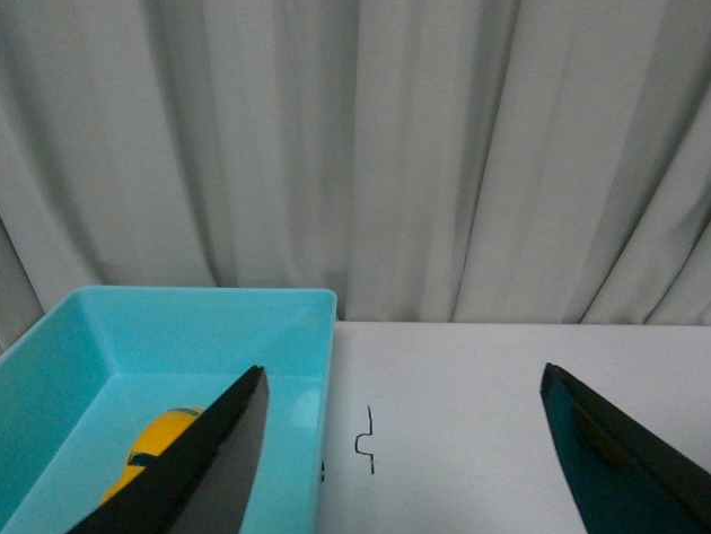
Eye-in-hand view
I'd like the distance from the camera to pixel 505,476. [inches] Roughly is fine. 14 inches
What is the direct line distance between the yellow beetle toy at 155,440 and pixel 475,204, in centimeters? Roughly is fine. 36 centimeters
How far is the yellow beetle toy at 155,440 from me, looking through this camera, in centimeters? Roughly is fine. 34 centimeters
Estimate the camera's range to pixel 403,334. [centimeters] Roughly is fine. 52 centimeters
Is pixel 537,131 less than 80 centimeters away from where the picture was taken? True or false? true
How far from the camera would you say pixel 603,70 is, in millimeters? 368 millimeters
